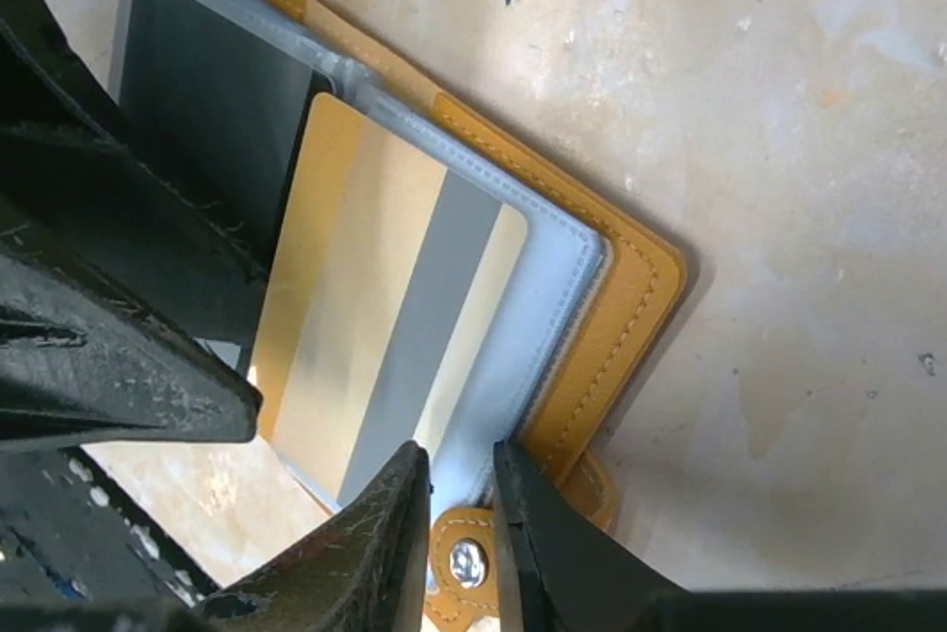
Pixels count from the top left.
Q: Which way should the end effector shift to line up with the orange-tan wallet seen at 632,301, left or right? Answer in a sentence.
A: To grasp the orange-tan wallet seen at 632,301, the jaws have to slide right.
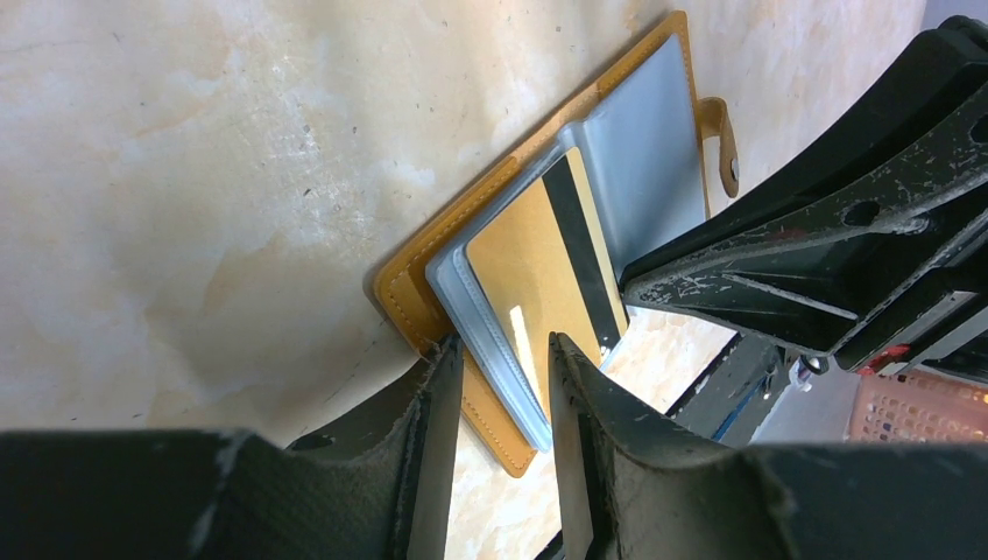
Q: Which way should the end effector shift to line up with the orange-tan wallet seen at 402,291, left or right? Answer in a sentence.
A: To grasp the orange-tan wallet seen at 402,291, the jaws have to slide left.
